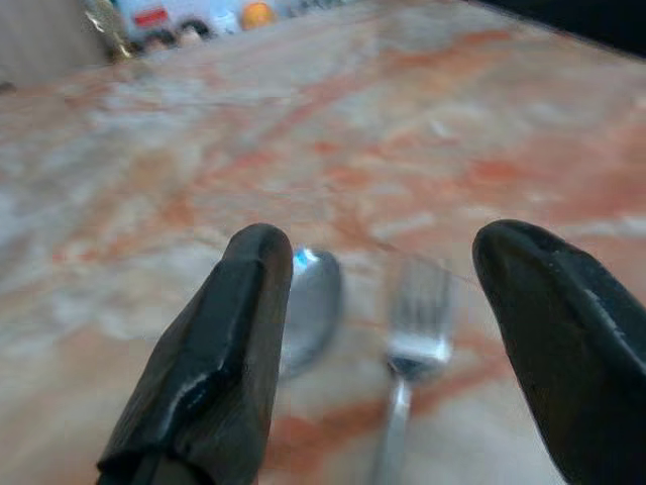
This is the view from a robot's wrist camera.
Say whether the spoon at x=308, y=308 is located less than 39 centimeters from the camera that shot this. Return JSON.

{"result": true}

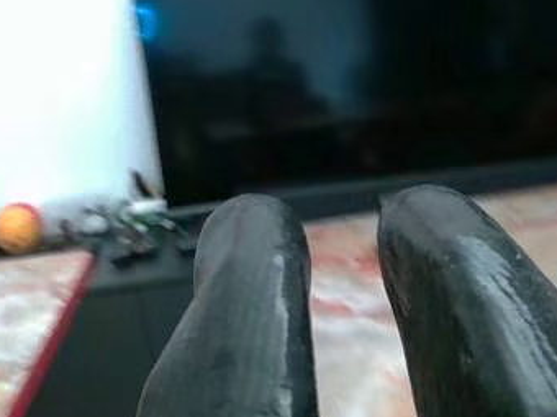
Say whether the spot at pixel x=382, y=399 is located less than 100 centimeters from the camera that shot this. Return JSON.

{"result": true}

